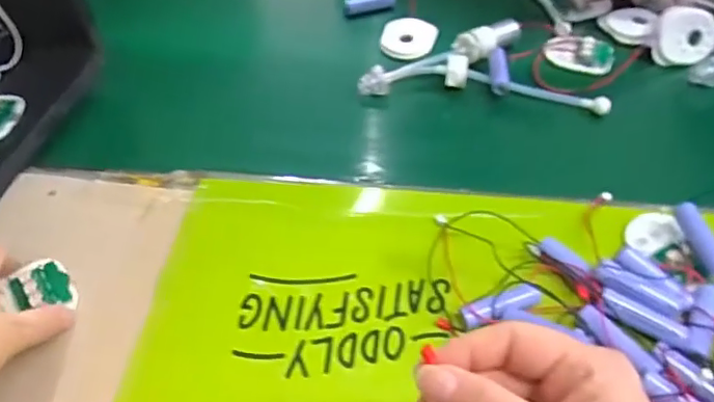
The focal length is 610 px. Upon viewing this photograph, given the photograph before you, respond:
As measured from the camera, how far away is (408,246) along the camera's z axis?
1.342 ft

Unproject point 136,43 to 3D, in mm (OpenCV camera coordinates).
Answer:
(-261, -186, 714)

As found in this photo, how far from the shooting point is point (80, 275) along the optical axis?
15.69 inches

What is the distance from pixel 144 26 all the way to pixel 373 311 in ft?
1.691

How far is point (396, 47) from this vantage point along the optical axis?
0.582m

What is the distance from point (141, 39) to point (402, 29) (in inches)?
12.80

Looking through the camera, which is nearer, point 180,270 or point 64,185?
point 180,270

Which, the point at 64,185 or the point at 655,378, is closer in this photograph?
the point at 655,378

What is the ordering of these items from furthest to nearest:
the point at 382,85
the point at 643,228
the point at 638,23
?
the point at 638,23 > the point at 382,85 > the point at 643,228

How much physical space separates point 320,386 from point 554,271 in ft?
0.525

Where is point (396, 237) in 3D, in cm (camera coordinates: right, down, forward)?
(2.7, 2.5, 41.4)

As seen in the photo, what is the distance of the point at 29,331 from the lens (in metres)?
0.335

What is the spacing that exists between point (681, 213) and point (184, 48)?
57.8 cm

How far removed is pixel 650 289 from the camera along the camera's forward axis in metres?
0.357

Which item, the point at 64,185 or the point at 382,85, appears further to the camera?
the point at 382,85

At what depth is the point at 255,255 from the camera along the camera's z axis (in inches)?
15.88

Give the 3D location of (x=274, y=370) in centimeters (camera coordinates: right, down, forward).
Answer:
(-4.8, 9.9, 35.6)

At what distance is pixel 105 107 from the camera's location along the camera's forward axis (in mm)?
656

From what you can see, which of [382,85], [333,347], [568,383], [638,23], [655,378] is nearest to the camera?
[568,383]

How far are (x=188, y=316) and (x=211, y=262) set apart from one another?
0.039 metres

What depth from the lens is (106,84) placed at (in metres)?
0.670

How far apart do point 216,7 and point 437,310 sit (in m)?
0.545

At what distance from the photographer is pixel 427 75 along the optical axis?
21.25 inches
